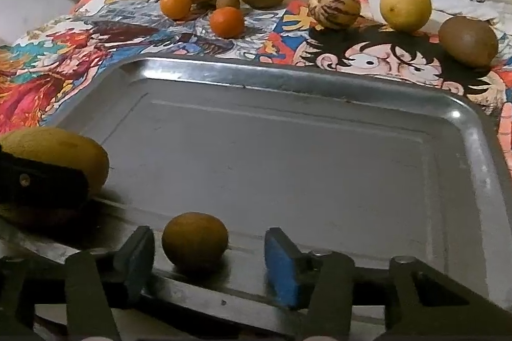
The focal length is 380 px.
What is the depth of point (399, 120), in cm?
24.6
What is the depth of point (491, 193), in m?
0.177
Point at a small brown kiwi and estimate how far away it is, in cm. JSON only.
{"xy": [470, 40], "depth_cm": 28.2}
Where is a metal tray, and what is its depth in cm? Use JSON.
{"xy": [371, 169], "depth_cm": 21.5}
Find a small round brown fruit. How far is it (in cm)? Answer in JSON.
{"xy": [195, 238], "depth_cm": 16.2}
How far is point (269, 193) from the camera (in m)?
0.211
